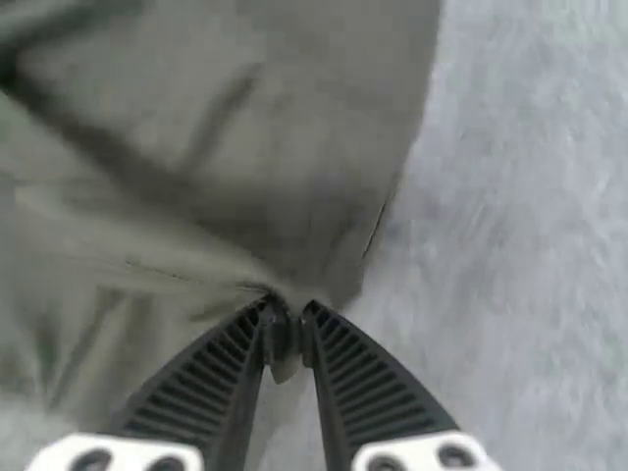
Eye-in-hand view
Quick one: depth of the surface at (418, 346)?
Relative to the camera, the surface at (418, 346) sits at a depth of 24.6cm.
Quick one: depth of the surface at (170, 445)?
Relative to the camera, the surface at (170, 445) sits at a depth of 7.3cm.
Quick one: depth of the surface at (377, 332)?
Relative to the camera, the surface at (377, 332) sits at a depth of 24.3cm.
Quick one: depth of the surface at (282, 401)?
Relative to the camera, the surface at (282, 401) sits at a depth of 23.9cm.
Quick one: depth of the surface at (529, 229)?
Relative to the camera, the surface at (529, 229) sits at a depth of 25.5cm.
